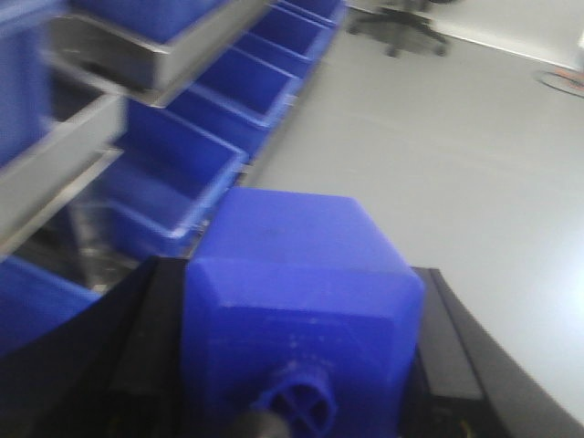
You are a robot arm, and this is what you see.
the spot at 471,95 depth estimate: 2.49 m
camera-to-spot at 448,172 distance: 1.90 m
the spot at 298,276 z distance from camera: 0.09 m
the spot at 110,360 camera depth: 0.08 m
